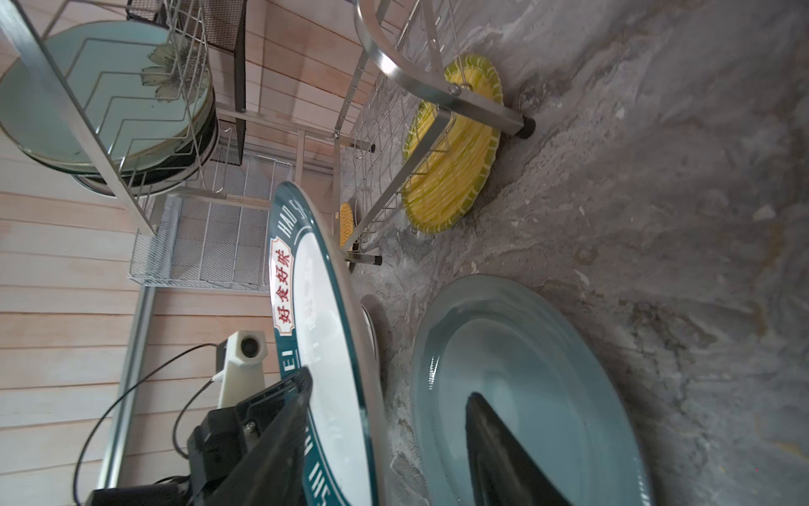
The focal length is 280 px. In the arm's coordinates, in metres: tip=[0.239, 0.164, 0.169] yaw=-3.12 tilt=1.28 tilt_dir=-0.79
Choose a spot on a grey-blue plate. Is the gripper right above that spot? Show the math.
Grey-blue plate: at (546, 351)
Where the gripper would land: (618, 383)
Gap right in the image ≈ -0.044 m
Gap up in the image ≈ 0.014 m
Image right, in the arm's axes = (cos(yaw), sin(yaw)) = (cos(-3.12), sin(-3.12)) = (-1.000, -0.022)
Image up, in the arm's axes = (-sin(yaw), cos(yaw)) = (0.022, -1.000)
Move = gap right × image right + gap up × image up = -0.044 × (-1.000, -0.022) + 0.014 × (0.022, -1.000) = (0.044, -0.013) m
New position = tip + move = (0.239, 0.164) + (0.044, -0.013) = (0.283, 0.151) m
Distance to move = √(0.044² + (-0.013)²) = 0.046 m
Lined up (within 0.02 m)? 0.046 ≥ 0.02, so no
